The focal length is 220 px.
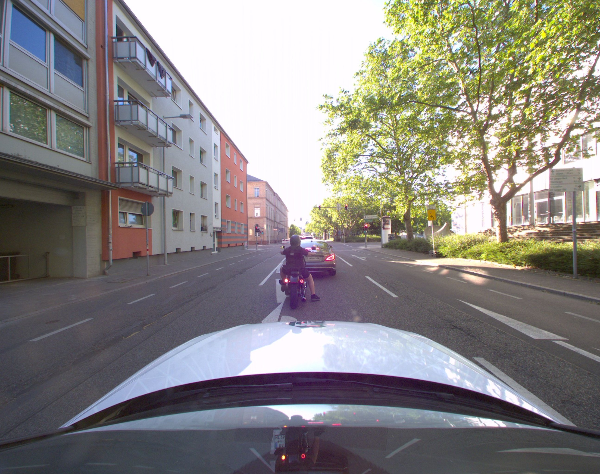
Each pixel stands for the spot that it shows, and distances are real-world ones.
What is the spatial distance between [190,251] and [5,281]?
8.96 meters

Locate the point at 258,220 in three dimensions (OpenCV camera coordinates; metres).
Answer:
(-9.96, -3.24, 48.70)

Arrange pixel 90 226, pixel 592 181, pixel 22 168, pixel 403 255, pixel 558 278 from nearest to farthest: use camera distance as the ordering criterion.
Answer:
pixel 22 168 → pixel 558 278 → pixel 90 226 → pixel 403 255 → pixel 592 181

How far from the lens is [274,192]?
59602mm

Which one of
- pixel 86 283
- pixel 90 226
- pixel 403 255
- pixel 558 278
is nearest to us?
pixel 558 278

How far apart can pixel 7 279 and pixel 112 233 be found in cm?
362

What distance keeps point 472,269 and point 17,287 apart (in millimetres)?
16559

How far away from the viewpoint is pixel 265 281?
799cm

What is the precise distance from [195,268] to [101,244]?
4.11 m

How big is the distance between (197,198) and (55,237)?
30.0 ft

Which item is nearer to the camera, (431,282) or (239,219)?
(431,282)

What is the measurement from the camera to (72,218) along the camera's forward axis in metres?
8.96

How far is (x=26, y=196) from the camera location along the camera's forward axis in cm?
743

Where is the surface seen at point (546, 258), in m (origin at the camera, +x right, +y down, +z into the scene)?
(9.15, 0.84, 8.47)

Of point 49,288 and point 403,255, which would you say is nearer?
point 49,288

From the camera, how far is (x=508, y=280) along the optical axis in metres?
7.57

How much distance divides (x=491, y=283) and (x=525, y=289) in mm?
833

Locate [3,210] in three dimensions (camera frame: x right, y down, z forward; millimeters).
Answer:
(-12151, -1004, 9082)

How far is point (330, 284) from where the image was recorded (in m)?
7.27

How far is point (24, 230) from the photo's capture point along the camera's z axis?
9102 millimetres

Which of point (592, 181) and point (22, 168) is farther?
point (592, 181)

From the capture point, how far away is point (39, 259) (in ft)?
29.7

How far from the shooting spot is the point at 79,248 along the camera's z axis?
8.87m
